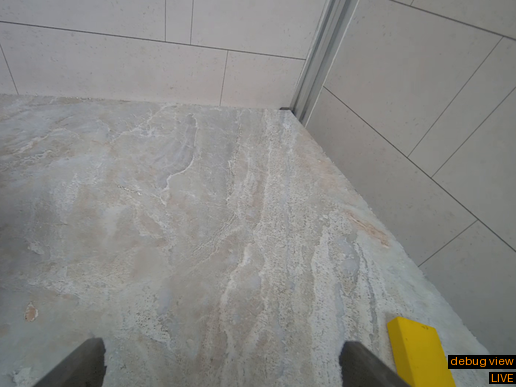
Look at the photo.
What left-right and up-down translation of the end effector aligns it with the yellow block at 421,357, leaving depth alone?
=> 14.2 centimetres to the right; 7.9 centimetres down
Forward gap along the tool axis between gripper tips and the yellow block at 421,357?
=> around 5.2 centimetres
